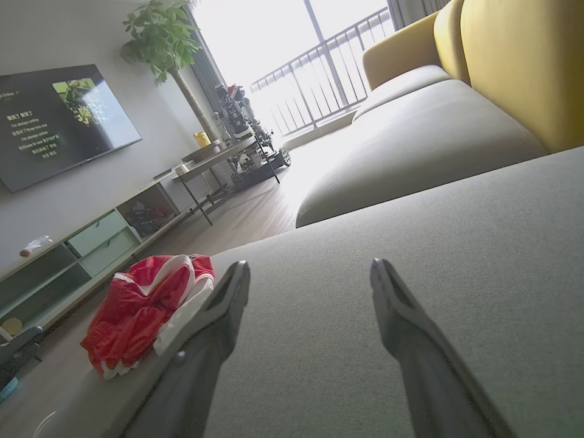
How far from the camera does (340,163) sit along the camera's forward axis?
35.19 inches

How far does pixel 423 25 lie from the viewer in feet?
7.90

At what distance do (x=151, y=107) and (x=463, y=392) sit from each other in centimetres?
391.2

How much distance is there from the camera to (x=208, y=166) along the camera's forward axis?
2.57 m

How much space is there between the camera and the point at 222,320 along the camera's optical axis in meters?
0.08

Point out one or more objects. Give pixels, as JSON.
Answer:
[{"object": "balcony window", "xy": [280, 42]}]

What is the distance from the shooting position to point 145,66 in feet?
11.48

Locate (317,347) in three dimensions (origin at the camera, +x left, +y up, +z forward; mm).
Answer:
(-25, -122, 277)

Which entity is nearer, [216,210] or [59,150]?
[59,150]

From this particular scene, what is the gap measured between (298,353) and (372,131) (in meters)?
0.93

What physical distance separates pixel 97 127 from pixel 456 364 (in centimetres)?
328.8

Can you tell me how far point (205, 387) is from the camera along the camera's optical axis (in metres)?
0.07

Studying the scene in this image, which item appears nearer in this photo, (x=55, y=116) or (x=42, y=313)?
(x=42, y=313)

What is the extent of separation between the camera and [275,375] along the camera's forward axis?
27.4 cm

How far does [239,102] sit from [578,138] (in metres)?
3.13

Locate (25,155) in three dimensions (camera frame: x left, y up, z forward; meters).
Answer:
(1.895, 0.452, 2.187)

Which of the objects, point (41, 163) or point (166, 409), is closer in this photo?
point (166, 409)

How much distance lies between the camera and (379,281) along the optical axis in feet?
0.30
